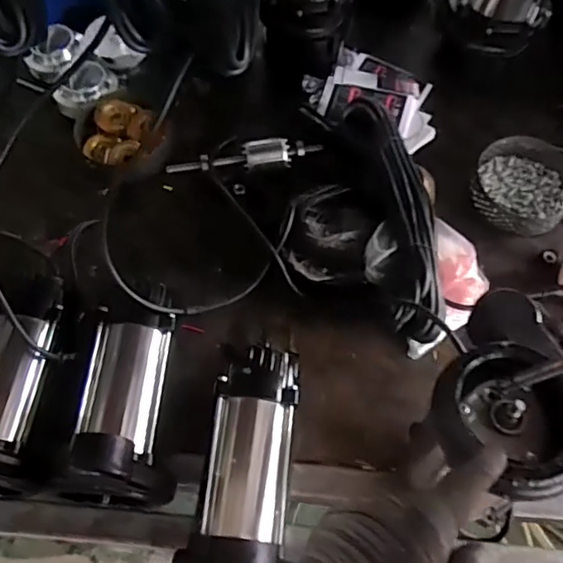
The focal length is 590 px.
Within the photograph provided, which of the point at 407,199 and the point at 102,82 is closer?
the point at 407,199

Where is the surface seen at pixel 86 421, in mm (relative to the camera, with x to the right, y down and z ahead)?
(-195, 139, 587)

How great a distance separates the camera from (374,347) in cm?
71.0

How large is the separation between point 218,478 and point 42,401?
202 millimetres

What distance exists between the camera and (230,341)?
0.72 metres

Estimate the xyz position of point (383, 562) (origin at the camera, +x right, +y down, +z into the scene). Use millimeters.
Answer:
(61, 167, 349)

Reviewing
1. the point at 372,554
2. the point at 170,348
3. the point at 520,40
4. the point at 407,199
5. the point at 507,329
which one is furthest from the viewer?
the point at 520,40

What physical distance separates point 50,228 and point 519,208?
634mm

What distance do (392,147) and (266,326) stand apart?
0.27 meters

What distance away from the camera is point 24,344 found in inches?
25.09

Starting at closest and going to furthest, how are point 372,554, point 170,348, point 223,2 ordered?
1. point 372,554
2. point 223,2
3. point 170,348

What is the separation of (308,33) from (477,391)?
2.005 ft

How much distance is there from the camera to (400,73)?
90.7cm

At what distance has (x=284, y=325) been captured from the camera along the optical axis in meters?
0.71

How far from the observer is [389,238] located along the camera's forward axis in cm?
70.3

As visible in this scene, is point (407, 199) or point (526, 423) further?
point (407, 199)

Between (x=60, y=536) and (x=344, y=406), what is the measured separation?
34.1 cm

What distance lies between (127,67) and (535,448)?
0.79 meters

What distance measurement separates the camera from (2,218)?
772mm

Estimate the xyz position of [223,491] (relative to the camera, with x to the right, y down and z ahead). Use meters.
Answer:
(-0.056, 0.204, 0.571)

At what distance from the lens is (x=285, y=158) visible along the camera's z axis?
31.35 inches

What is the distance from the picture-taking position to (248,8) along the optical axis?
0.45m
